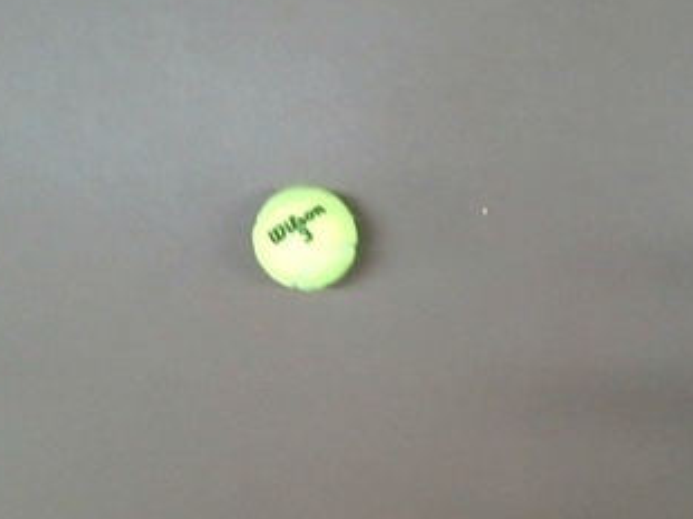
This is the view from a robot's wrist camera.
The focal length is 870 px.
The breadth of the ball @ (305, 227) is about 0.067 metres.
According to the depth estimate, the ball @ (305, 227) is 0.560 metres from the camera.
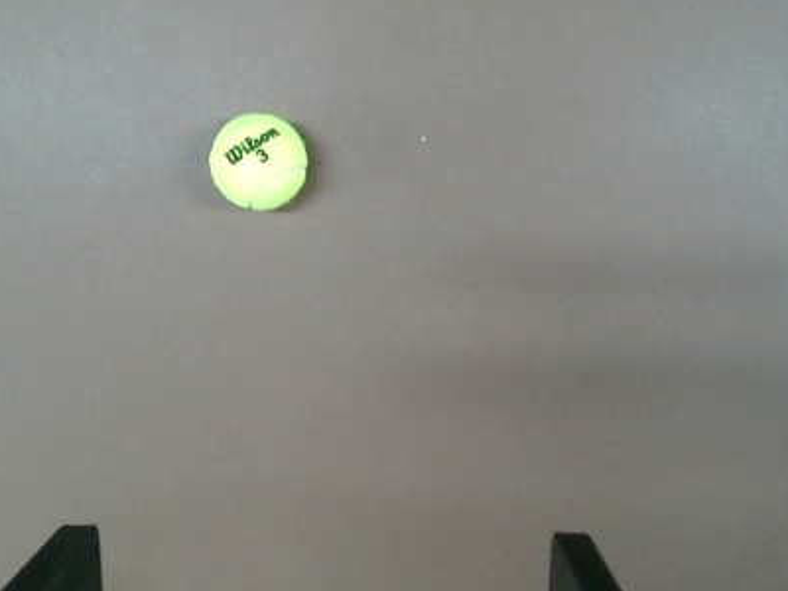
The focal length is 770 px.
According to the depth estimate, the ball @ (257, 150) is 0.525 metres from the camera.
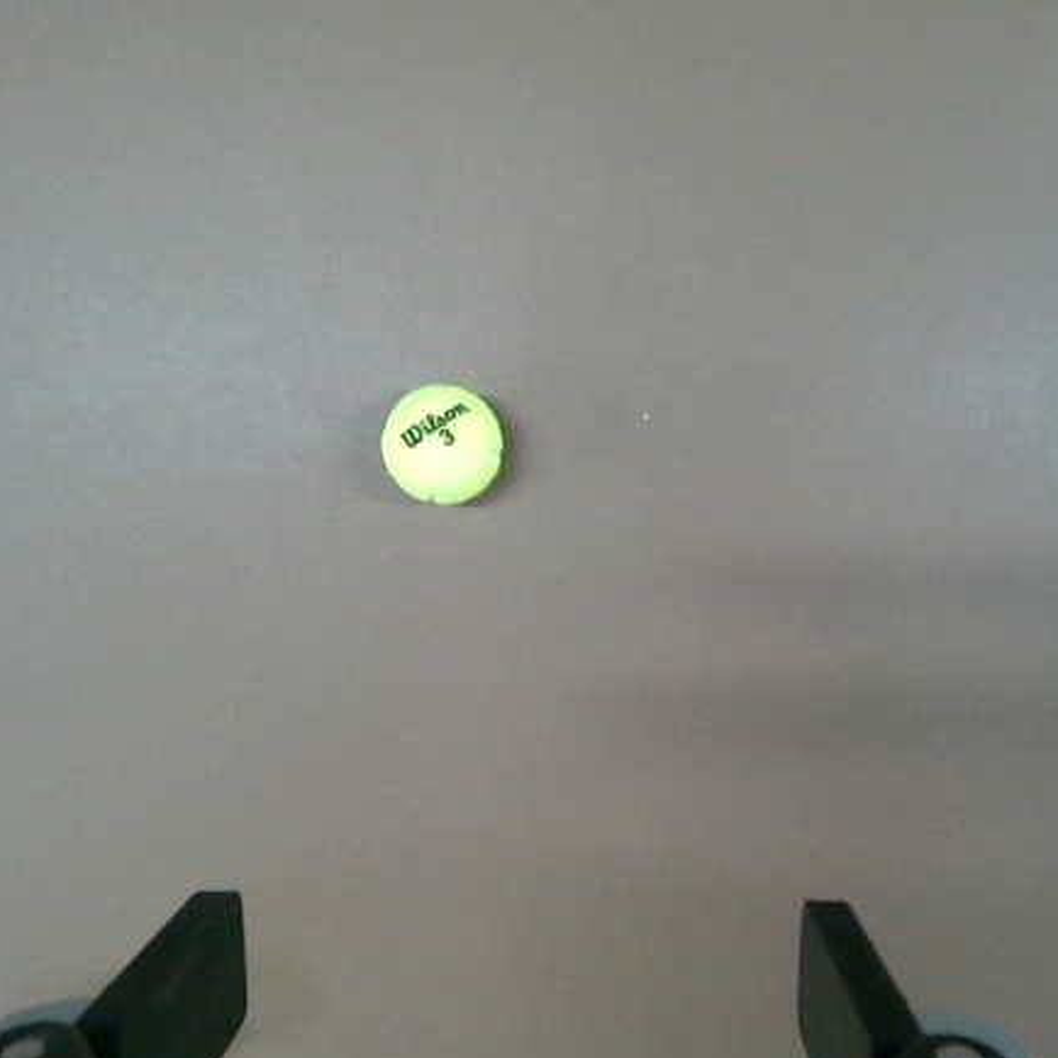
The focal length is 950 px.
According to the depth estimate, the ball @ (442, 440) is 0.527 metres from the camera.
